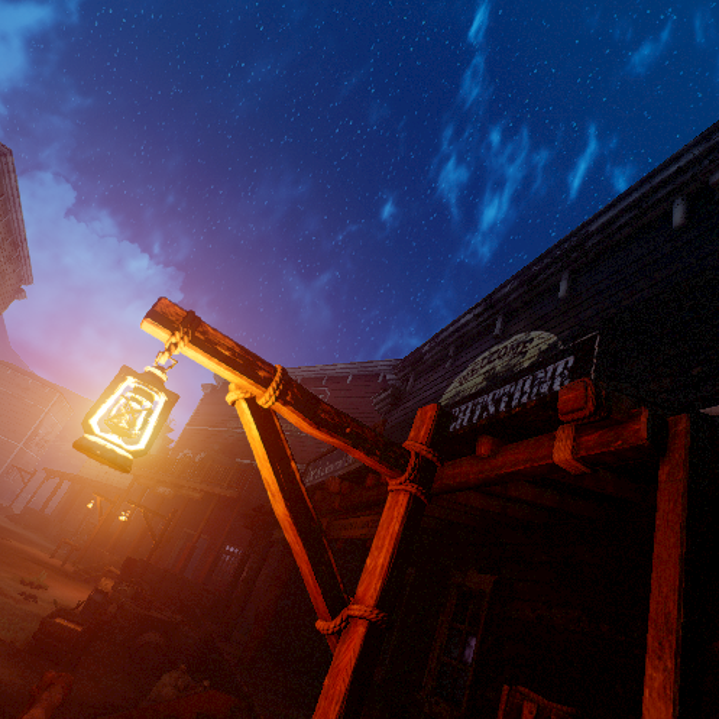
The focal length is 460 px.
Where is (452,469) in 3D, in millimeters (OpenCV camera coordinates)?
(753, 920, 3808)

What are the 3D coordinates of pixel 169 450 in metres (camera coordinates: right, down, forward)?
(-13.08, 6.40, 30.94)

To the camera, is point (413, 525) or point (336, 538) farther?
point (336, 538)

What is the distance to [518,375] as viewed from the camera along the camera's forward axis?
787 centimetres

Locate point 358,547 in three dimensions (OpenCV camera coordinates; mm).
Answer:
(-45, 4204, 10070)

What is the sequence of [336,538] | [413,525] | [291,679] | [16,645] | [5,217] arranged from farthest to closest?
[5,217] → [291,679] → [16,645] → [336,538] → [413,525]

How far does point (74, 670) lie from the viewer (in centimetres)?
698

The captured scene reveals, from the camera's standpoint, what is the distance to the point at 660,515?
2260 mm

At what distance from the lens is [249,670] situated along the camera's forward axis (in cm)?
711

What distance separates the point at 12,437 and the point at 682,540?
5367 centimetres

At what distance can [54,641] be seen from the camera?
699 centimetres

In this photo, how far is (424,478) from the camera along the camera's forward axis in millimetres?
2441

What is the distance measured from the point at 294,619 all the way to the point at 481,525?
5.87 m

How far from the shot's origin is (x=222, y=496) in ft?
60.9

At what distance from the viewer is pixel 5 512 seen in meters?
30.8

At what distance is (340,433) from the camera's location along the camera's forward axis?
2.26m

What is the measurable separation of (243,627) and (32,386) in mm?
40609

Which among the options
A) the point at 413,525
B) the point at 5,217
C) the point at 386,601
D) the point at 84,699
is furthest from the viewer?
the point at 5,217

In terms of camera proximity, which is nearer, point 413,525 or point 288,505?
point 288,505

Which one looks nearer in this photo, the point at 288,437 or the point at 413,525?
the point at 413,525

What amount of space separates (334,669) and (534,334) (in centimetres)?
703

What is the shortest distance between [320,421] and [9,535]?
24832 millimetres

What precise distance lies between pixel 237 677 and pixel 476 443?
18.0 ft
